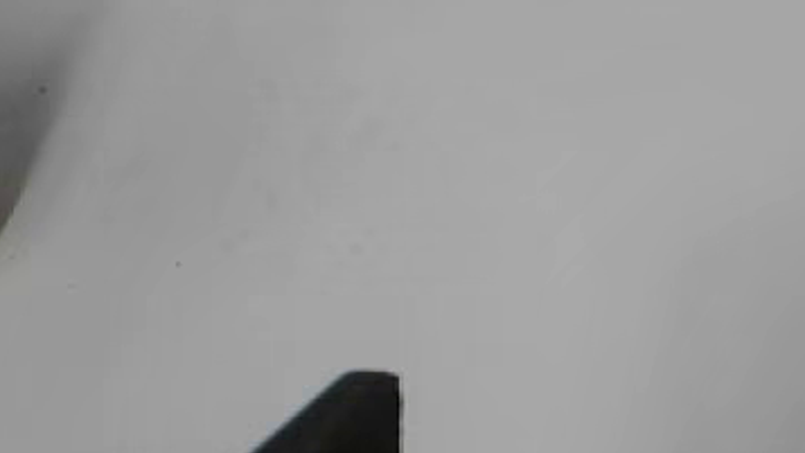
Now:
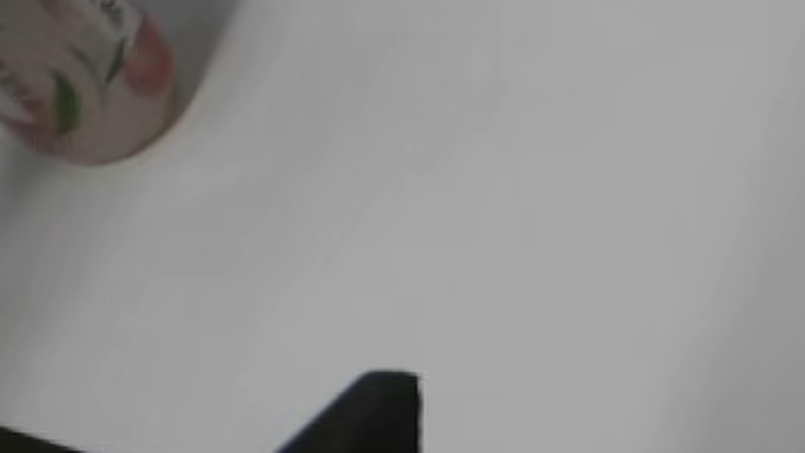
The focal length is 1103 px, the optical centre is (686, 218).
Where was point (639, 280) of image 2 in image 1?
[496, 259]
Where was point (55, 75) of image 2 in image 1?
out of view
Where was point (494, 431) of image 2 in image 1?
hidden
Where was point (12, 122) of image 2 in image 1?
out of view
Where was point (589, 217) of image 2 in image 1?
[437, 214]
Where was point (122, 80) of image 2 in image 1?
out of view
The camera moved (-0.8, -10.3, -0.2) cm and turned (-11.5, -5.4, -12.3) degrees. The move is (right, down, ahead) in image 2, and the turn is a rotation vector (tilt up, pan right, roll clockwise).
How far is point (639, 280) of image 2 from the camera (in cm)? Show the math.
In image 1: (496, 259)
Lens distortion: small
With the camera's turn undone = (496, 259) rotated by (11.5, 5.4, 12.3) degrees = (618, 8)
Shift in y = 8 - 280 = -272 px
Pixels from centre = 8 - 218 = -210 px
Depth = (focal length * move down - pixels from centre * move ahead) / shift = (1103 * (-10.3) - (-210) * (-0.2)) / (-272) = (-11360.9 - 42) / (-272) = -11402.9 / (-272) = 41.9 cm
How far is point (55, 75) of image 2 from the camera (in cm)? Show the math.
In image 1: out of view, so can't triangulate
Estimated depth ~ 37.3 cm
